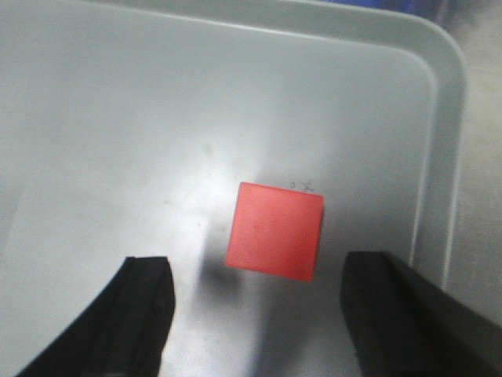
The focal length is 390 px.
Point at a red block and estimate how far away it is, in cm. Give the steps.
Location: (274, 239)
Edge pixels: (233, 224), (317, 239)
Size in the image = √((317 − 233)² + (239 − 224)²) = 85 px
Physical size ≈ 3.4 cm
Depth = focal length × physical size ÷ size in the image = 390 × 3.4 ÷ 85 = 15.6 cm
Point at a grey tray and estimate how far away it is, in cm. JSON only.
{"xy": [140, 111], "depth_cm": 20.9}
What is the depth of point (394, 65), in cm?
19.9
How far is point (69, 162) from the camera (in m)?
0.209
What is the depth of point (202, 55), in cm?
20.8
